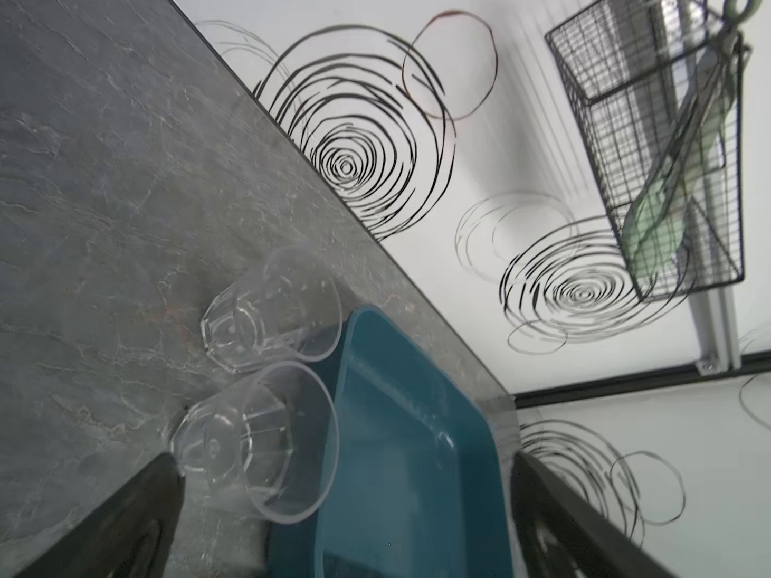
Question: By how much, and which way, is the blue bowl at column 411, row 515 off to the side of the gripper in cm? Use a full sentence.
Answer: The arm's lateral step to align the jaws with the blue bowl at column 411, row 515 is 7.9 cm right.

Question: Tell me whether the jaws would still fall short of the blue bowl at column 411, row 515 once pushed 40 cm along their axis.
Answer: Nope

